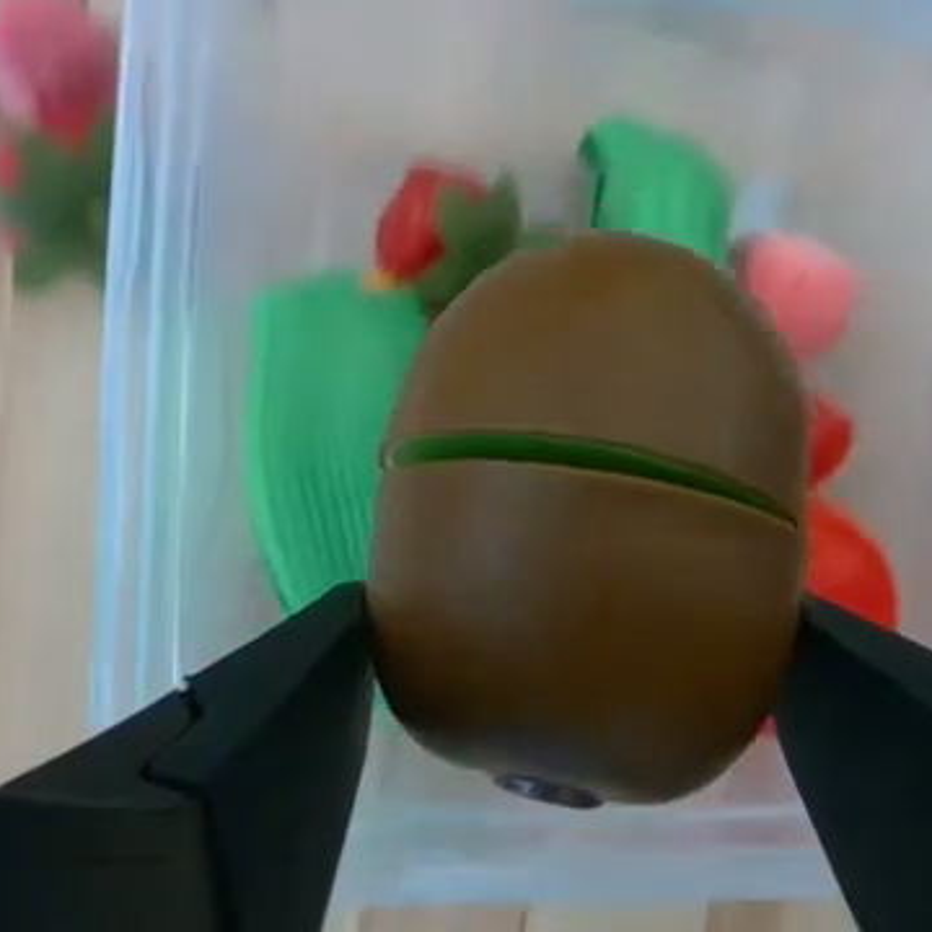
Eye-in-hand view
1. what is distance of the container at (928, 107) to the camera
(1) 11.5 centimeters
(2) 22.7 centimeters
2
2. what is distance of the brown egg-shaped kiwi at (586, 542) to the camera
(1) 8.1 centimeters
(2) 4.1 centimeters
1
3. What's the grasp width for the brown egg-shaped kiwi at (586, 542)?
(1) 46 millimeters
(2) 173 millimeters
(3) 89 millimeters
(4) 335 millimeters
1
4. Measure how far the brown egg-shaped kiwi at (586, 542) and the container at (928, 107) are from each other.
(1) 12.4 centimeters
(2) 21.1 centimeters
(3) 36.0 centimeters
2
